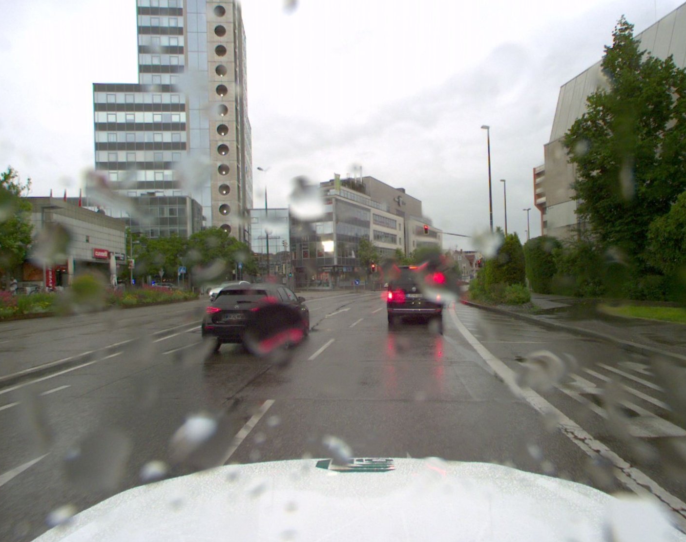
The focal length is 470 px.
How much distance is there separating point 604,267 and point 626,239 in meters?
3.09

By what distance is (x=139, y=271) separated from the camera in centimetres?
7695

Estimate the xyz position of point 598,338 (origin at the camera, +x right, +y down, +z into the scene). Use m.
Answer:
(5.95, 1.55, 10.91)

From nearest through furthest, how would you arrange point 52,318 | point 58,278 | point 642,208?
point 52,318
point 642,208
point 58,278

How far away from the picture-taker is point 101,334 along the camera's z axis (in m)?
13.4

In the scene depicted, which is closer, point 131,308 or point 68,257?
point 131,308

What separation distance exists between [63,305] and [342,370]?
60.6 feet

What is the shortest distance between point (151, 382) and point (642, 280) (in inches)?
895

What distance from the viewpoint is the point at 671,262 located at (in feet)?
62.5

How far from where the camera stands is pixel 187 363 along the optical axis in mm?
9109

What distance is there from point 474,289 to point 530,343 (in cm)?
2096

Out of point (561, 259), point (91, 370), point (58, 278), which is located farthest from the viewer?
point (58, 278)

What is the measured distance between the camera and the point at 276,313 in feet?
30.9

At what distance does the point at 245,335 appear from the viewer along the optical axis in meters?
9.41

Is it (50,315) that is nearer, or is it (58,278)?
(50,315)

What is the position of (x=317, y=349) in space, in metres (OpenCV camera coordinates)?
(-0.55, 1.67, 10.12)

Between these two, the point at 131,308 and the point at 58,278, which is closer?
the point at 131,308

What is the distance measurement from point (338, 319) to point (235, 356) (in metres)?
7.51

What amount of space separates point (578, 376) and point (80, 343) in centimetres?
1101

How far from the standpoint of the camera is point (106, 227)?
153 ft

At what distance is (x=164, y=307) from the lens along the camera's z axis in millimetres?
25611

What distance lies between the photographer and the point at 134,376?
746cm

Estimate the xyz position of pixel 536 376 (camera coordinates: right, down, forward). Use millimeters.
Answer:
(2946, 1592, 7155)
